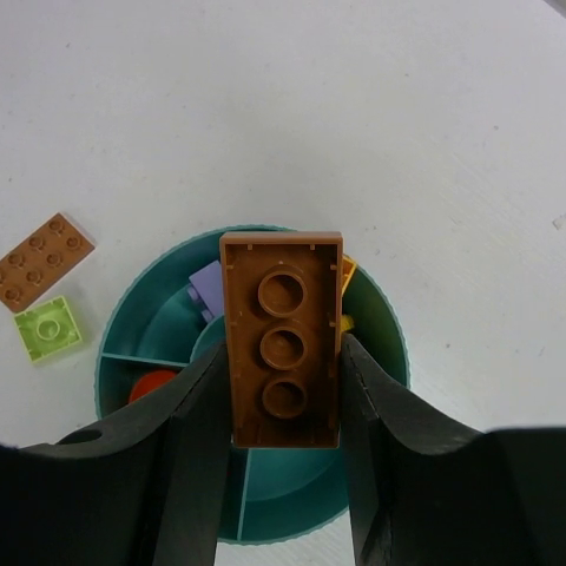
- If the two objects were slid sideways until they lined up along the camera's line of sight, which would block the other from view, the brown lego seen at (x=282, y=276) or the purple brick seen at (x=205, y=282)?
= the brown lego
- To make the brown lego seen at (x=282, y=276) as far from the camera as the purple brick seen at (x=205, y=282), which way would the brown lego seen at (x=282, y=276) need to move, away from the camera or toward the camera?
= away from the camera
